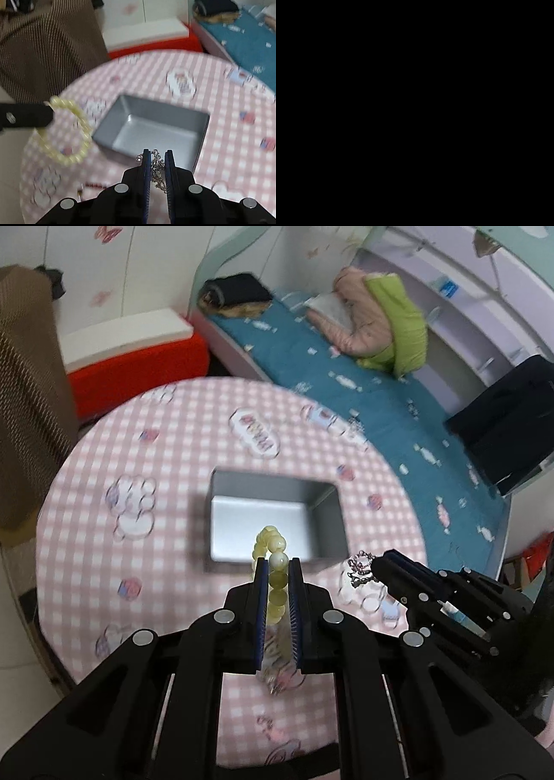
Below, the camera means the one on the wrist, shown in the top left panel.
Tell me how much more distant the point at (x=238, y=59) is than the tray at (x=111, y=122). Reply in plain English.
Depth-wise, the point at (x=238, y=59) exceeds the tray at (x=111, y=122) by 533 millimetres.
Tell me how much more distant the point at (x=96, y=98) is than the point at (x=129, y=111). Reply in plain English.
Depth-wise, the point at (x=96, y=98) exceeds the point at (x=129, y=111) by 68 millimetres.
Tell me how much more distant the point at (x=202, y=37) is than the point at (x=200, y=168). Reply in plain English.
Depth-wise, the point at (x=202, y=37) exceeds the point at (x=200, y=168) by 908 millimetres.
Tell me how much more distant the point at (x=124, y=120) is than the point at (x=186, y=212). Reply in plain English.
Depth-wise, the point at (x=124, y=120) exceeds the point at (x=186, y=212) by 249 millimetres.
distance the tray at (x=111, y=122) and the point at (x=202, y=37)
Reply in plain English.
The distance from the tray at (x=111, y=122) to the point at (x=202, y=37) is 1164 millimetres.
Let me check the distance from the point at (x=124, y=120) to the point at (x=200, y=168). Reply in plain English.
The direct distance between the point at (x=124, y=120) and the point at (x=200, y=168) works out to 154 millimetres.
